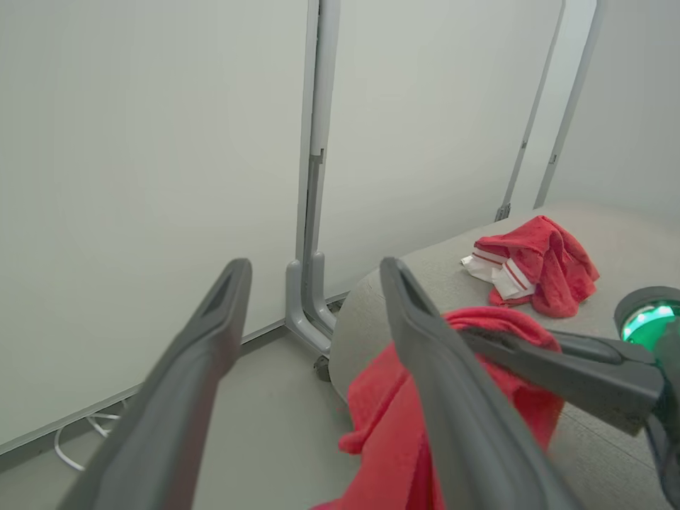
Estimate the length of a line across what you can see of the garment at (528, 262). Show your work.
Physical size ~ 13.2 cm
Opposite edges: (507, 233), (566, 316)
Size in pixels = sqrt((566 - 507)**2 + (316 - 233)**2) = 102 px
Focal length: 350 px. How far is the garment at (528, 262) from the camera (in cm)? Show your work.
Distance from the camera = focal length * physical size / size in pixels = 350 * 13.2 / 102 = 45.3 cm
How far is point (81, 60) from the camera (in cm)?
42.7
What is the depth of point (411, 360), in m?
0.077
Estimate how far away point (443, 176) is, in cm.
110.4
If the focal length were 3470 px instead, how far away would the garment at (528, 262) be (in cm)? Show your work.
Distance from the camera = focal length * physical size / size in pixels = 3470 * 13.2 / 102 = 449.1 cm
